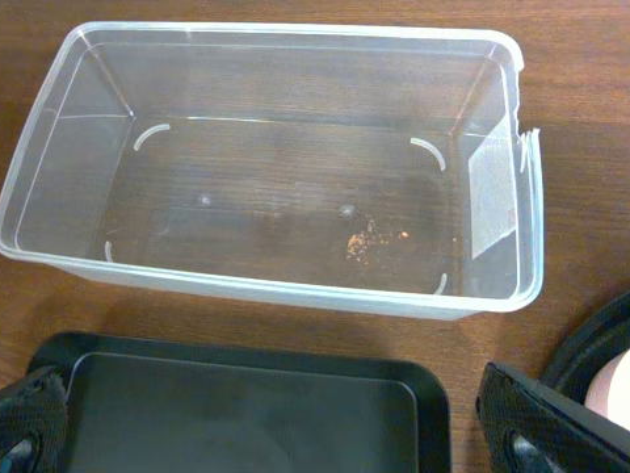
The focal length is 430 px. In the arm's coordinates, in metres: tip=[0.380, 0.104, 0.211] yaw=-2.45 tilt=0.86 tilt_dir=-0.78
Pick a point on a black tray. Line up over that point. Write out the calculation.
Black tray: at (183, 407)
Going straight down, the gripper lands at: (308, 409)
Offset right in the image ≈ -0.088 m
Offset up in the image ≈ -0.001 m
Image right, in the arm's axes = (cos(yaw), sin(yaw)) = (cos(-2.45), sin(-2.45)) = (-0.770, -0.638)
Image up, in the arm's axes = (-sin(yaw), cos(yaw)) = (0.638, -0.770)
Move = offset right * image right + offset up * image up = -0.088 * (-0.770, -0.638) + (-0.001) * (0.638, -0.770) = (0.067, 0.057) m
Target = tip + move = (0.380, 0.104) + (0.067, 0.057) = (0.447, 0.161) m
Length of the move = sqrt(0.067^2 + 0.057^2) = 0.088 m
Lined up to begin with (within 0.02 m)? 0.088 >= 0.02, so no
